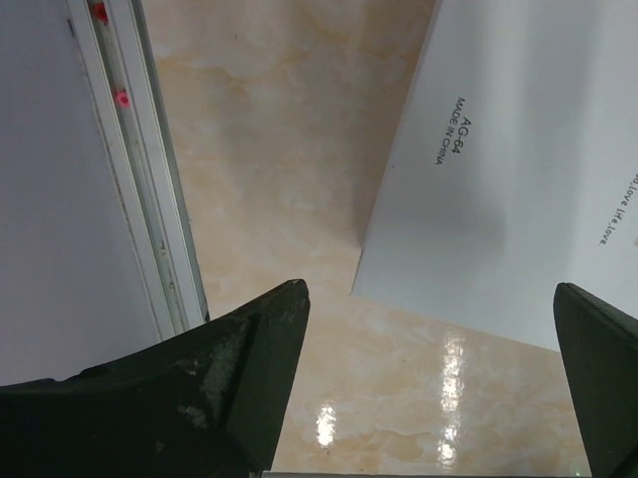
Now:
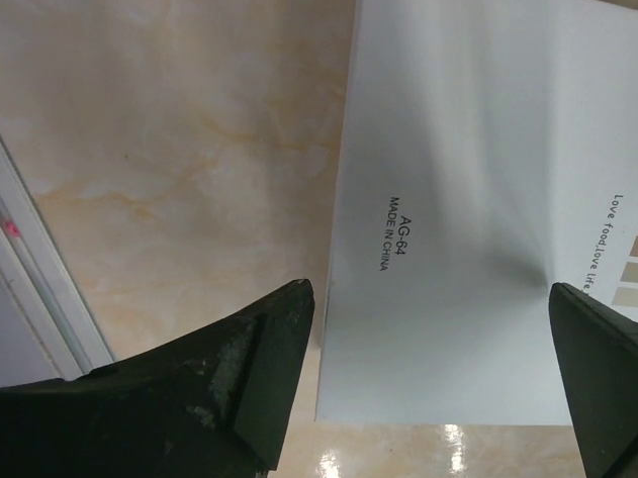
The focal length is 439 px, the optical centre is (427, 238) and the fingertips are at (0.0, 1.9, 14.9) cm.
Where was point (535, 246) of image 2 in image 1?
[573, 168]
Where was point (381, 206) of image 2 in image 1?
[448, 104]
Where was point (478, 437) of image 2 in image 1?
[484, 367]
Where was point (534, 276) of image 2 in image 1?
[566, 197]
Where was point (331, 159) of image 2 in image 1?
[406, 70]
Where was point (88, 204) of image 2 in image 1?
[196, 74]
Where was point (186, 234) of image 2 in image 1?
[270, 117]
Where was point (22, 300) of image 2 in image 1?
[115, 163]
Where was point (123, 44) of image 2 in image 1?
out of view
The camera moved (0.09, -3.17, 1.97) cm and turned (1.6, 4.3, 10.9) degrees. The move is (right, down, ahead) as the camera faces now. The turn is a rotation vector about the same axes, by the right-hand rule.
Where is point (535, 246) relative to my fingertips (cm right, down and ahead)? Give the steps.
Match in image 1: (573, 168)
Lens distortion: small
Corrected for the turn = (573, 168) rotated by (-1.6, -4.3, -10.9) degrees = (523, 159)
Parallax in y = 159 − 246 = -87 px
Pixels from centre = 159 − 238 = -79 px
Depth = (focal length × move down − pixels from centre × move ahead) / parallax = (439 × (-3.17) − (-79) × 1.97) / (-87) = (-1391.63 − (-155.63)) / (-87) = -1236 / (-87) = 14.2 cm
Right of the camera = (x − centre x) × depth / focal length = (535 − 427) × 14.2 / 439 = 3.5 cm
Down from the camera = (y − centre y) × depth / focal length = (246 − 238) × 14.2 / 439 = 0.3 cm
From the fingertips = (right, down, depth) − fingertips = (3.5, 0.3, 14.2) − (0.0, 1.9, 14.9) = (3.5, -1.6, -0.7) cm
Between the fingers? maybe
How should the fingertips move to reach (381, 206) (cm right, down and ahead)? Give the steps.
Match in image 1: (448, 104)
Lens distortion: small
Corrected for the turn = (448, 104) rotated by (-1.6, -4.3, -10.9) degrees = (391, 119)
Parallax in y = 119 − 206 = -87 px
Pixels from centre = 119 − 238 = -119 px
Depth = (focal length × move down − pixels from centre × move ahead) / parallax = (439 × (-3.17) − (-119) × 1.97) / (-87) = (-1391.63 − (-234.43)) / (-87) = -1157.2 / (-87) = 13.3 cm
Right of the camera = (x − centre x) × depth / focal length = (381 − 427) × 13.3 / 439 = -1.4 cm
Down from the camera = (y − centre y) × depth / focal length = (206 − 238) × 13.3 / 439 = -1.0 cm
From the fingertips = (right, down, depth) − fingertips = (-1.4, -1.0, 13.3) − (0.0, 1.9, 14.9) = (-1.4, -2.9, -1.6) cm
Between the fingers? no
